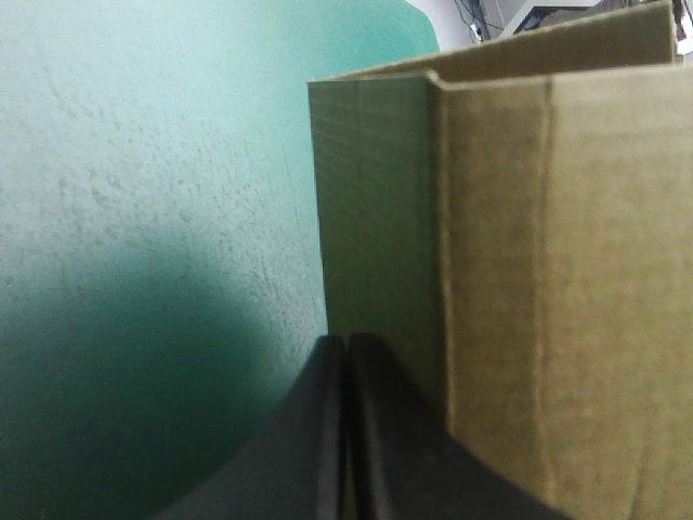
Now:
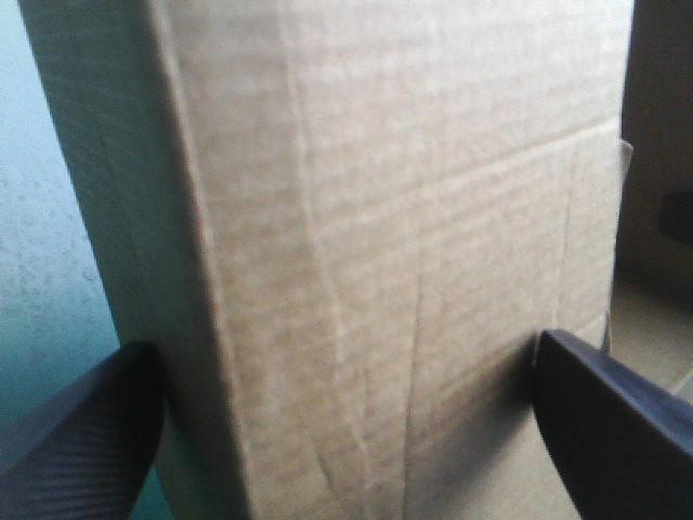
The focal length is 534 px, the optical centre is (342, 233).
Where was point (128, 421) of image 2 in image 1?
on the gripper
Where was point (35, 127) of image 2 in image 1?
[137, 86]
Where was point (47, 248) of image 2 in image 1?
[156, 200]
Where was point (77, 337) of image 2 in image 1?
[185, 281]
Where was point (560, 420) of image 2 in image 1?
on the gripper
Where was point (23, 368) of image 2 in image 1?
[149, 306]
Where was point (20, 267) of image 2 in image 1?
[138, 216]
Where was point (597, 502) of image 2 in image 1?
on the gripper
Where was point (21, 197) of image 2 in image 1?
[133, 152]
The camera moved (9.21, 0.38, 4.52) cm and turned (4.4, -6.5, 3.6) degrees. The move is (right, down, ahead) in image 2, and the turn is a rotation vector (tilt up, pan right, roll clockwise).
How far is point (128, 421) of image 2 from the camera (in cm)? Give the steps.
Same point in image 1: it moves with the camera, so can't triangulate
Depth by eye ≈ 10.2 cm
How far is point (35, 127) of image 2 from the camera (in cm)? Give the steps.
Same point in image 1: (137, 86)
Lens distortion: small
Without the rotation = (137, 86) rotated by (-4.4, 6.5, -3.6) degrees = (200, 144)
Parallax in x = 200 − 35 = 165 px
Pixels from centre = 200 − 342 = -142 px
Depth = (focal length × move right − pixels from centre × move ahead) / parallax = (534 × 9.21 − (-142) × 4.52) / 165 = (4918.14 − (-641.84)) / 165 = 5559.98 / 165 = 33.7 cm
